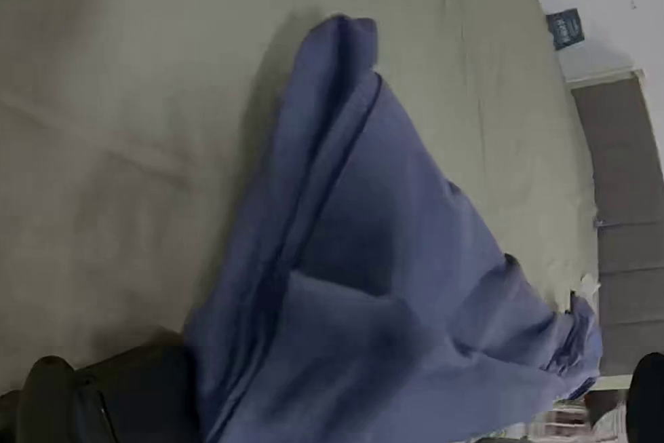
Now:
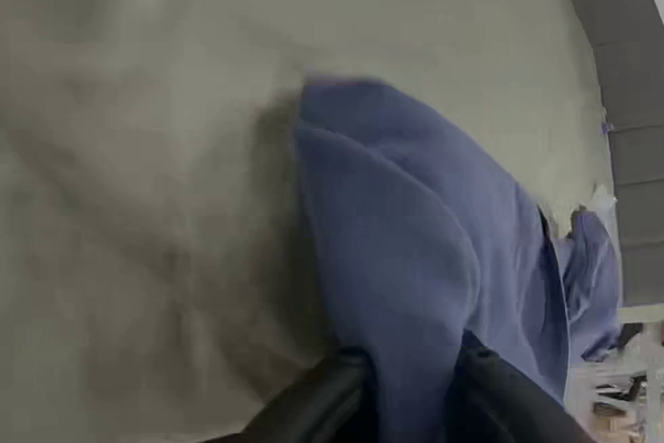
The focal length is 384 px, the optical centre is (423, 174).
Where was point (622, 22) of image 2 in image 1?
[617, 130]
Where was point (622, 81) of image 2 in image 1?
[613, 183]
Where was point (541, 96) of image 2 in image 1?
[555, 211]
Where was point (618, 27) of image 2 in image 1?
[614, 134]
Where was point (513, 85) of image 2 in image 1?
[543, 211]
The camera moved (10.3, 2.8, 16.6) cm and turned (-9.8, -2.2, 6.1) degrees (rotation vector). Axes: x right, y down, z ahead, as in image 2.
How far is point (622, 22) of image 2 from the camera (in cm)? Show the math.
In image 1: (617, 130)
Lens distortion: too large to triangulate
Depth ~ 109.2 cm
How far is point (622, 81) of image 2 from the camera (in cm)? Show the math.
In image 1: (613, 183)
Lens distortion: too large to triangulate
Depth ~ 104.0 cm
